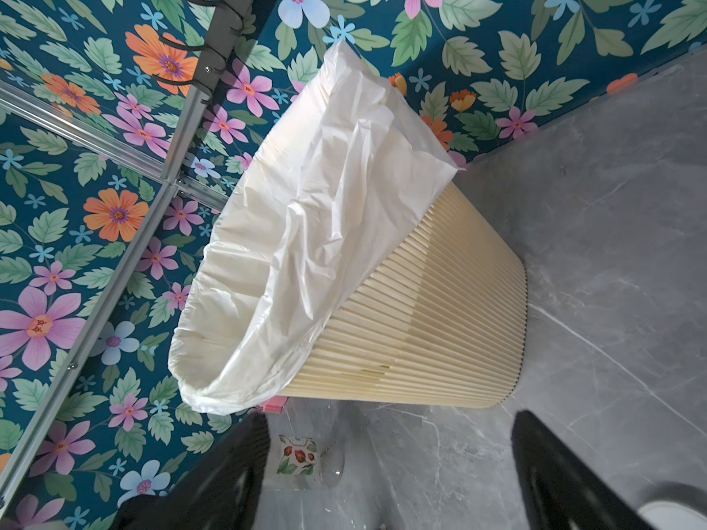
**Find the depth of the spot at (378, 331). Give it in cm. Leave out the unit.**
19.5

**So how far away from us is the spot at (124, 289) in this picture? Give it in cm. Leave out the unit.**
73.0

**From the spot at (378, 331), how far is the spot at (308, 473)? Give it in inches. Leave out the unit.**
14.8

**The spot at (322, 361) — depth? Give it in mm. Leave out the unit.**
182

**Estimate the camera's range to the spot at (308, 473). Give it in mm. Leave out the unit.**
461

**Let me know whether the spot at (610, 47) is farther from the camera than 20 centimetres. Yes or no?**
yes

